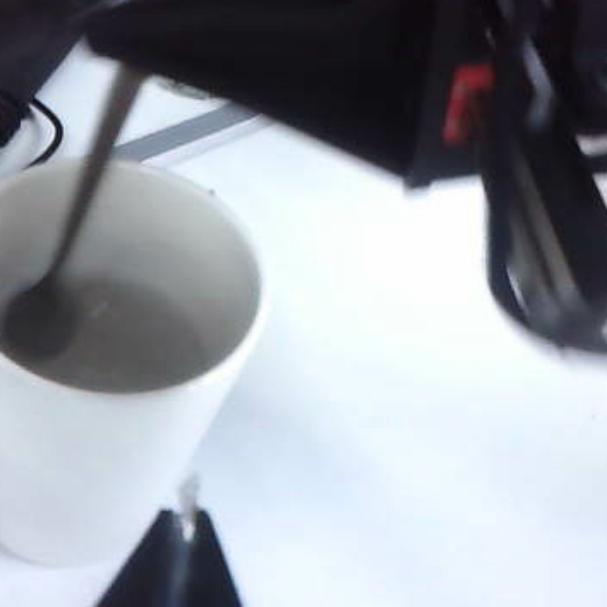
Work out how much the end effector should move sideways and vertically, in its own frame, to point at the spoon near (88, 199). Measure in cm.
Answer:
It's 4.3 cm left and 2.3 cm down.
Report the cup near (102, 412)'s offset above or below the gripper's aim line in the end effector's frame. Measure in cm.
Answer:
The gripper should go 4.3 cm down.
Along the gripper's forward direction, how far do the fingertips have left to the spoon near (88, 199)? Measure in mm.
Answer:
Still 135 mm.
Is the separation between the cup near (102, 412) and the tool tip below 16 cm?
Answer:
yes
